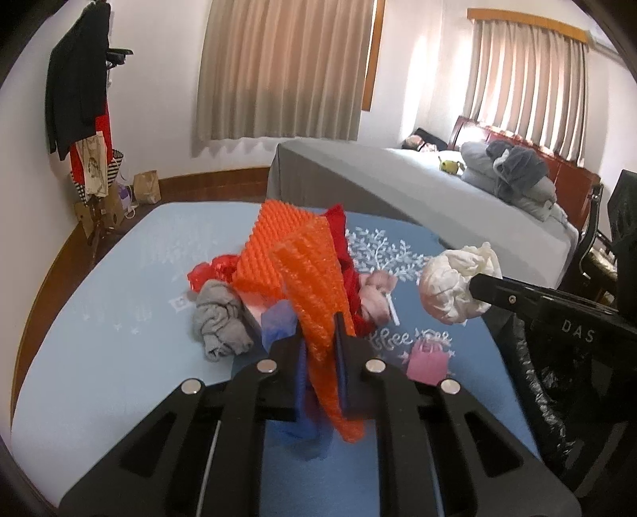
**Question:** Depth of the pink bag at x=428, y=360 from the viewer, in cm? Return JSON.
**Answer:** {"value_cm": 20.1}

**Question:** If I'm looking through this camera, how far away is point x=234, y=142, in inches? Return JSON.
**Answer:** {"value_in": 72.2}

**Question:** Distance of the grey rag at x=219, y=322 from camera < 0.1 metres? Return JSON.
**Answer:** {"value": false}

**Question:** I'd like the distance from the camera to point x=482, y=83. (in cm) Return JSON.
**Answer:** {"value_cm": 170.1}

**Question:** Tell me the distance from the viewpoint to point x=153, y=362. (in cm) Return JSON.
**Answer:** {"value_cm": 17.9}

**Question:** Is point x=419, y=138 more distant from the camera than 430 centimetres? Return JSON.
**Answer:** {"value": false}

